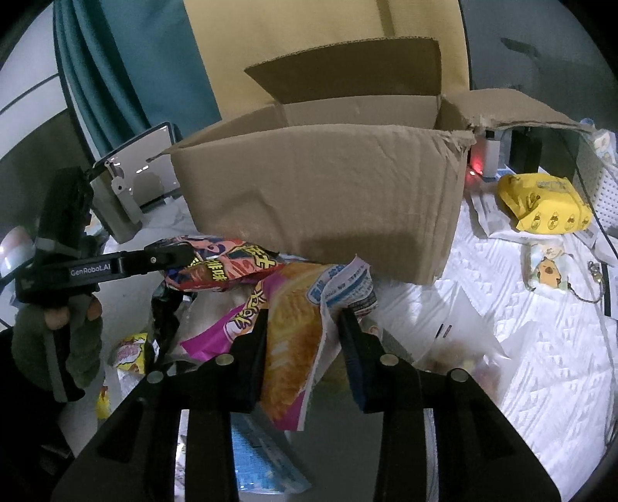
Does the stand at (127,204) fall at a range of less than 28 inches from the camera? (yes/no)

yes

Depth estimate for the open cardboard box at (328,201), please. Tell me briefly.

Depth: 6.1 inches.

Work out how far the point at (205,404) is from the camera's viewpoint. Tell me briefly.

The depth is 2.1 inches.

